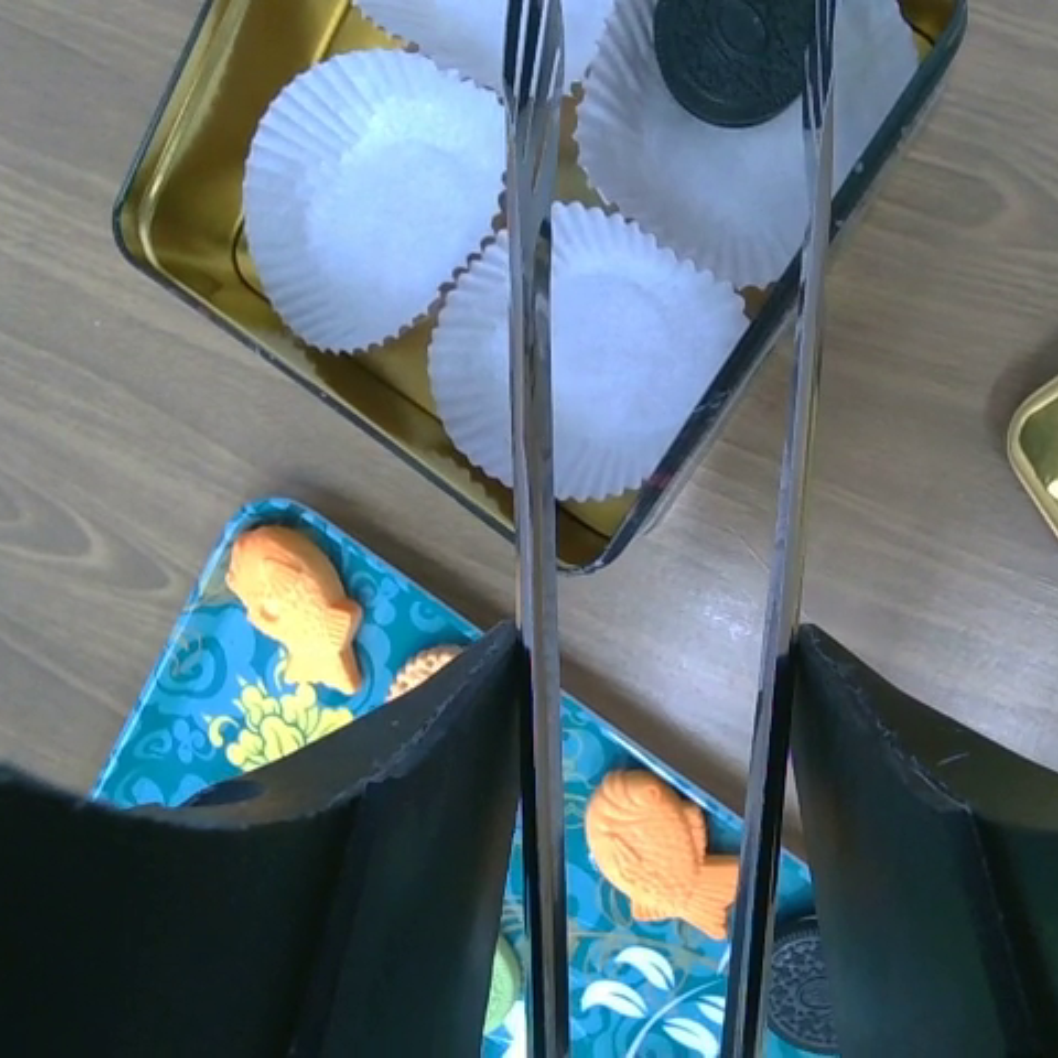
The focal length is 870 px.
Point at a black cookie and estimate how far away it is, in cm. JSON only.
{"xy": [732, 60], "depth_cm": 22.2}
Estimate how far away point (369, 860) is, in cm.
7.0
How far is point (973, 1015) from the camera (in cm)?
6.6
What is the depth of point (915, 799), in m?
0.076
